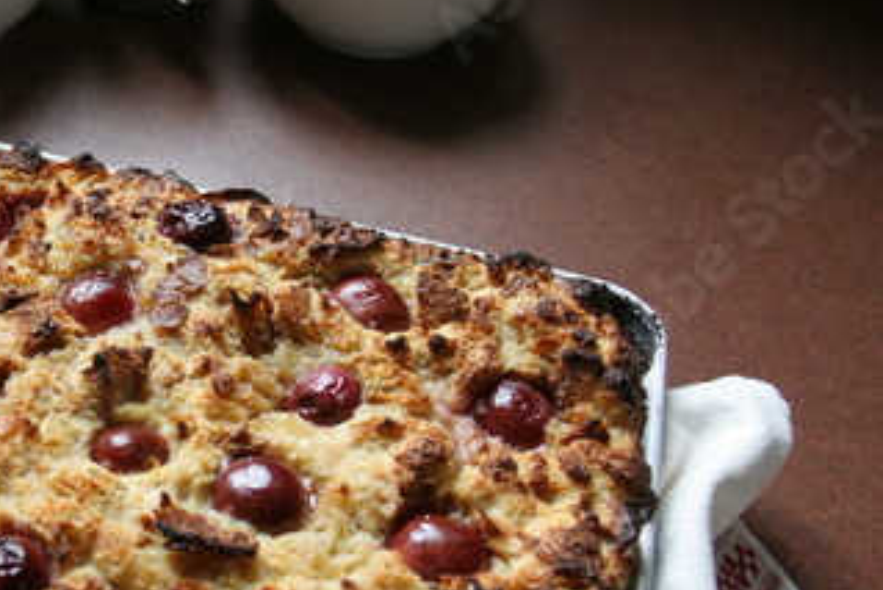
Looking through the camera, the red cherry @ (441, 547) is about 0.489 m away.
